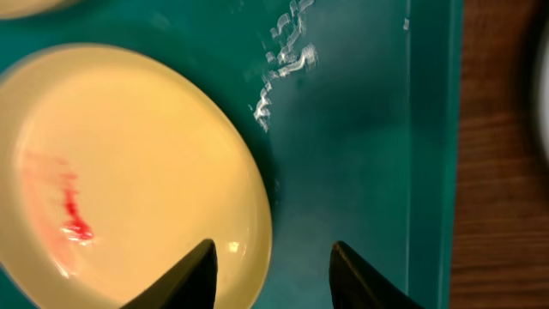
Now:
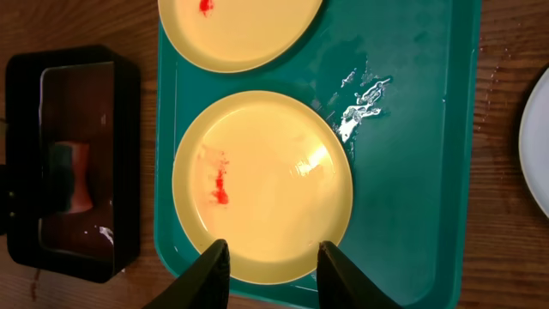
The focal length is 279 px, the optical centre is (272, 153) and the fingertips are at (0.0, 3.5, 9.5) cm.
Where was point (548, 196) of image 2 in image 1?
out of view
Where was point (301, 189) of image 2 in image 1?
[198, 188]
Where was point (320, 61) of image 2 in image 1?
out of view
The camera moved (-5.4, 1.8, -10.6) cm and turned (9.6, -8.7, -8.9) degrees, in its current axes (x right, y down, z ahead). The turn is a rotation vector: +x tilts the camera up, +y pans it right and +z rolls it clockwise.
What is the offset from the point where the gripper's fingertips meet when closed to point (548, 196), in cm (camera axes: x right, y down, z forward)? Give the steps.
Match in image 1: out of view, so can't triangulate
Depth ≈ 20.6 cm
Right of the camera ≈ 20.6 cm
Down from the camera ≈ 3.2 cm
Offset = (right, down, depth) - fingertips = (20.6, 3.2, 20.6) - (0.0, 3.5, 9.5) = (20.6, -0.3, 11.1) cm
Between the fingers? no
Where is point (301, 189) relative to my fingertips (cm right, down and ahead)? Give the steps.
Match in image 1: (198, 188)
Lens distortion: small
Corrected for the turn = (198, 188) rotated by (-9.6, 8.7, 8.9) degrees = (232, 226)
Parallax in x = 232 - 301 = -69 px
Pixels from centre = 232 - 272 = -40 px
Depth = (focal length · move right - pixels from centre · move ahead) / parallax = (279 · (-5.4) - (-40) · (-10.6)) / (-69) = (-1506.6 - 424) / (-69) = -1930.6 / (-69) = 28.0 cm
Right of the camera = (x - centre x) · depth / focal length = (301 - 272) · 28.0 / 279 = 2.9 cm
Down from the camera = (y - centre y) · depth / focal length = (189 - 153) · 28.0 / 279 = 3.6 cm
Offset = (right, down, depth) - fingertips = (2.9, 3.6, 28.0) - (0.0, 3.5, 9.5) = (2.9, 0.1, 18.5) cm
Between the fingers? no
